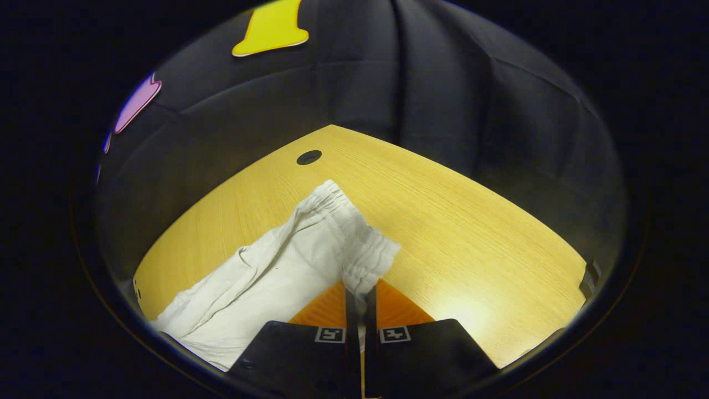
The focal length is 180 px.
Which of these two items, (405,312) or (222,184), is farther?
(222,184)

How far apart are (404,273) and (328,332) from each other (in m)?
0.12

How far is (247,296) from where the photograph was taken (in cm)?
16.4

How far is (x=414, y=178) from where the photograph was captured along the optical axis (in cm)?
26.6

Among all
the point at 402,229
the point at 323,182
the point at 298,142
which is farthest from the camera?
the point at 298,142

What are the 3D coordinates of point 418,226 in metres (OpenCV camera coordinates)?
(0.074, 0.030, 0.199)

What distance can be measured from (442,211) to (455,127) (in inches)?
15.26

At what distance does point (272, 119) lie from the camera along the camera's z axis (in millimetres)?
356

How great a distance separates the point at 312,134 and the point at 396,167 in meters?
0.29

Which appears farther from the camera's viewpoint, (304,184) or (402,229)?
(304,184)

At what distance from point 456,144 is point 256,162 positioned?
1.904ft

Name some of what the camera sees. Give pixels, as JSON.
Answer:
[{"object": "gathered elastic waist", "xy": [365, 255]}]

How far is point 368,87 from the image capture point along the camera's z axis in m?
0.43

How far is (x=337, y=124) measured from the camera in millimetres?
508

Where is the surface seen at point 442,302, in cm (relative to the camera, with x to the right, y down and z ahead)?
(8.3, 10.7, 13.2)

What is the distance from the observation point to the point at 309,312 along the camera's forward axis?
0.284 ft

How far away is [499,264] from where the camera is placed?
14.0 cm

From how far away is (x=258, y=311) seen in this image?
0.490 ft
